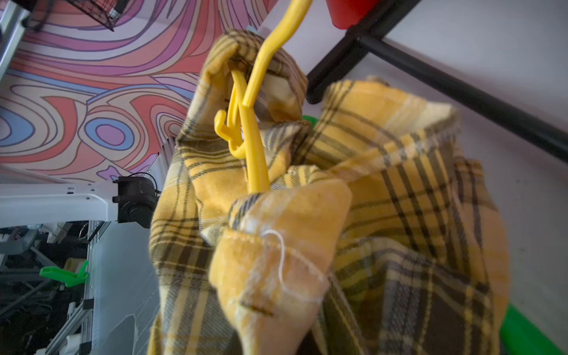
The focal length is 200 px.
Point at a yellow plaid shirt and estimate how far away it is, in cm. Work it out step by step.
Position in the image: (377, 205)
Endpoints: (162, 192), (487, 193)
Size in pixels = sqrt((487 - 162)**2 + (193 - 192)**2) = 325 px
Physical size ~ 21.6 cm
Distance = focal length * physical size / size in pixels = 200 * 21.6 / 325 = 13.3 cm
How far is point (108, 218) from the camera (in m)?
0.38
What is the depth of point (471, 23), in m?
0.26
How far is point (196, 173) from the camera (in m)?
0.15
